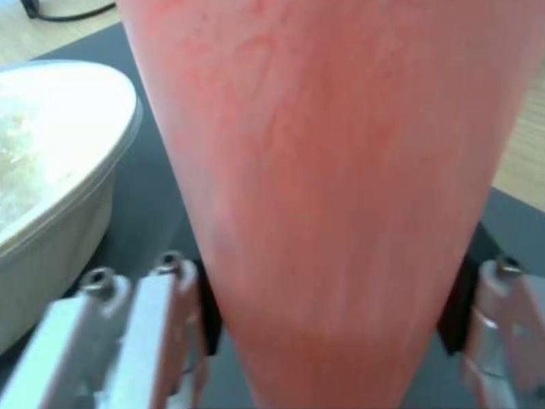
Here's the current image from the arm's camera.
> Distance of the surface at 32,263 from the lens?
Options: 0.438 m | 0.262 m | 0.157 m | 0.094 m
0.157 m
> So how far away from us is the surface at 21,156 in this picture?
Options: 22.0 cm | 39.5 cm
22.0 cm
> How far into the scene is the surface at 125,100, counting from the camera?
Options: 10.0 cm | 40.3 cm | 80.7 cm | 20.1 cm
20.1 cm
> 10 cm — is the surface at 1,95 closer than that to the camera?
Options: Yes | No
No
